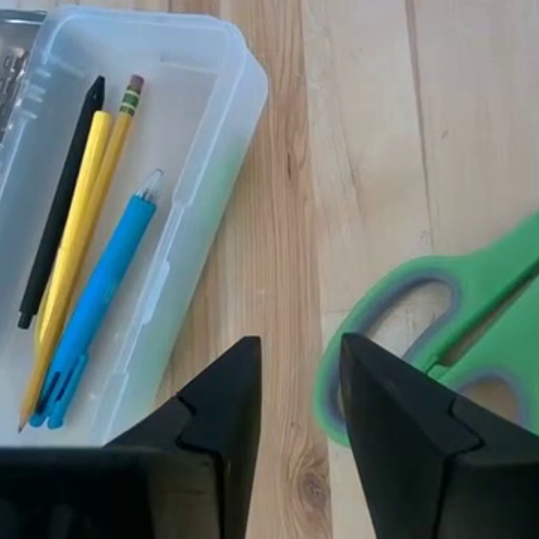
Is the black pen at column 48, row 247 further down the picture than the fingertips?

No.

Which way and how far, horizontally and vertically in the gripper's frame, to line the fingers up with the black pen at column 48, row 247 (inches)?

It's 5.0 in left and 0.8 in down in the gripper's frame.

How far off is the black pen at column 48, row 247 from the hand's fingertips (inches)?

Looks like 8.0 in.

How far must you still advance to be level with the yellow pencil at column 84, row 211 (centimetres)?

Approx. 15.0 cm.

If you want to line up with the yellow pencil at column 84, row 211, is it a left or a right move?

It's left for the yellow pencil at column 84, row 211.

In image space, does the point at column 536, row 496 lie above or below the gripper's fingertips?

The point at column 536, row 496 appears below the gripper's fingertips in the image.

